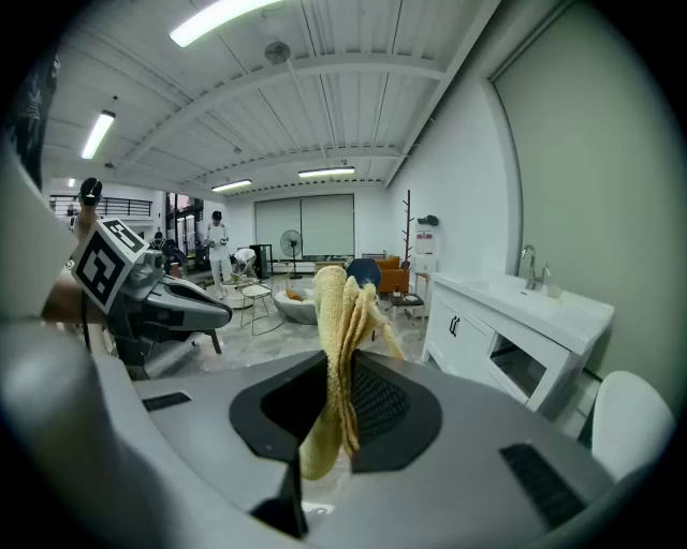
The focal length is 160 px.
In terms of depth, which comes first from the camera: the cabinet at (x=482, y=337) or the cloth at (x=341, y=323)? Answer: cloth
